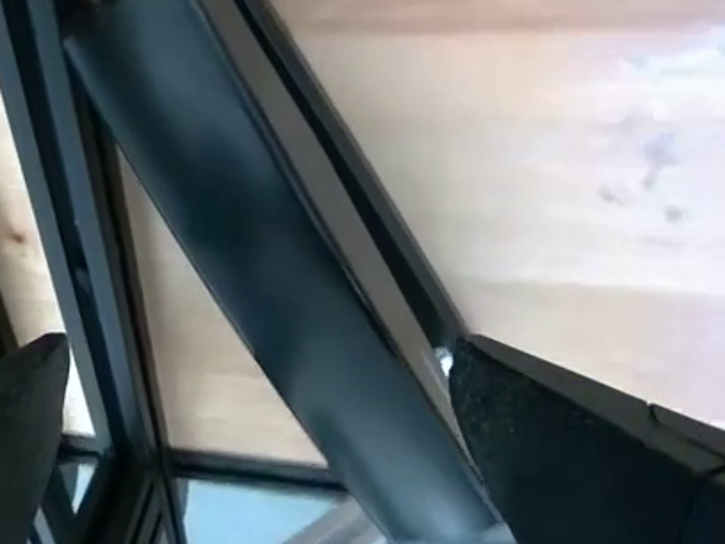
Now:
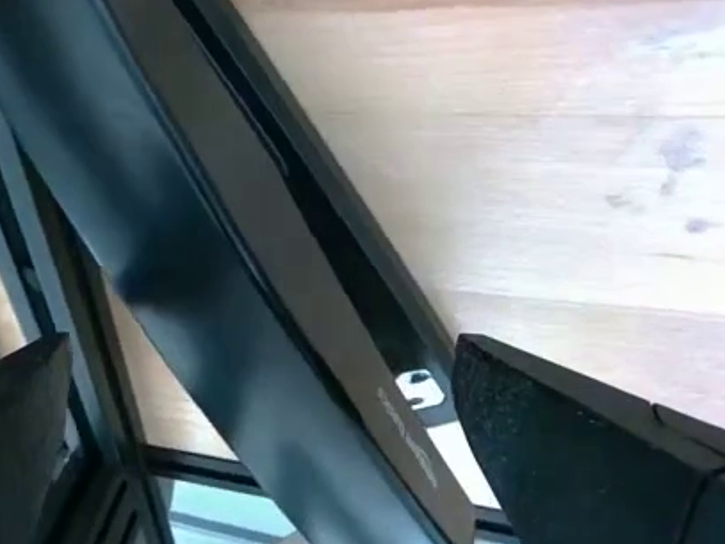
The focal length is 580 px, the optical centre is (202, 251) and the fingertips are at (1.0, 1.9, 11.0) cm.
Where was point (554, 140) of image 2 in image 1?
[554, 143]
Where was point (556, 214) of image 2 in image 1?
[555, 207]
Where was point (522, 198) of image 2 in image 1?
[526, 193]
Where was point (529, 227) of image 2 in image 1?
[532, 218]
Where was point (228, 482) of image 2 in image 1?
[243, 478]
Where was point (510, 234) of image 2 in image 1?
[515, 224]
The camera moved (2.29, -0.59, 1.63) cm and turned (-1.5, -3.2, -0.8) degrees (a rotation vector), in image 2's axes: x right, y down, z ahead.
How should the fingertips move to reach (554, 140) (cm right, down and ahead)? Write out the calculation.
Same point in image 1: (554, 143)
Lens distortion: small
With the camera's turn undone = (554, 143) rotated by (1.5, 3.2, 0.8) degrees = (604, 128)
Disparity in x = 604 − 554 = 50 px
Pixels from centre = 604 − 202 = 402 px
Depth = (focal length × move right − pixels from centre × move ahead) / disparity = (580 × 2.29 − 402 × 1.63) / 50 = (1328.2 − 655.26) / 50 = 672.94 / 50 = 13.5 cm
Right of the camera = (x − centre x) × depth / focal length = (554 − 202) × 13.5 / 580 = 8.2 cm
Down from the camera = (y − centre y) × depth / focal length = (140 − 251) × 13.5 / 580 = -2.6 cm
From the fingertips = (right, down, depth) − fingertips = (8.2, -2.6, 13.5) − (1.0, 1.9, 11.0) = (7.2, -4.5, 2.5) cm
Between the fingers? no
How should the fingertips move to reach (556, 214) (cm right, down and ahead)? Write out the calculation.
Same point in image 1: (555, 207)
Lens distortion: small
With the camera's turn undone = (555, 207) rotated by (1.5, 3.2, 0.8) degrees = (603, 195)
Disparity in x = 603 − 556 = 47 px
Pixels from centre = 603 − 202 = 401 px
Depth = (focal length × move right − pixels from centre × move ahead) / disparity = (580 × 2.29 − 401 × 1.63) / 47 = (1328.2 − 653.63) / 47 = 674.57 / 47 = 14.4 cm
Right of the camera = (x − centre x) × depth / focal length = (556 − 202) × 14.4 / 580 = 8.8 cm
Down from the camera = (y − centre y) × depth / focal length = (214 − 251) × 14.4 / 580 = -0.9 cm
From the fingertips = (right, down, depth) − fingertips = (8.8, -0.9, 14.4) − (1.0, 1.9, 11.0) = (7.8, -2.8, 3.4) cm
Between the fingers? no
